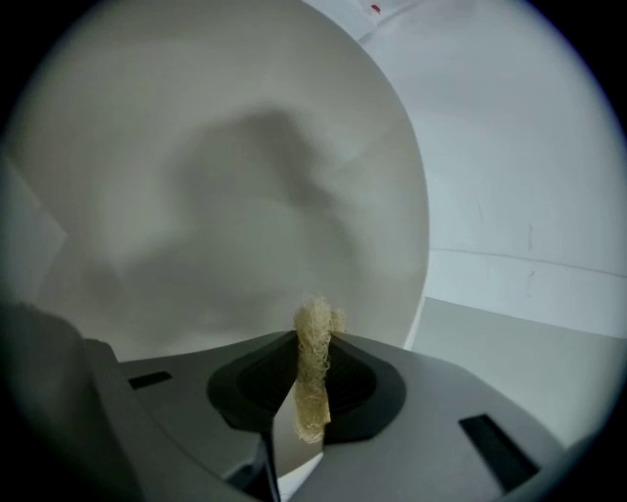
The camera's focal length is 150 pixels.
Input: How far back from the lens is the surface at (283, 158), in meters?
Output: Approximately 0.113 m
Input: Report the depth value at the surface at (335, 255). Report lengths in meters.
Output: Approximately 0.155 m
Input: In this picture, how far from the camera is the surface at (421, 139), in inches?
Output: Approximately 9.2 in
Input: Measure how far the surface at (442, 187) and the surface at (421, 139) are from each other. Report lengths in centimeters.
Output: Approximately 12.7 cm
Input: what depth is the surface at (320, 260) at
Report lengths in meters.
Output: Approximately 0.146 m
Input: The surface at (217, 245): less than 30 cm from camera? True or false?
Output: True
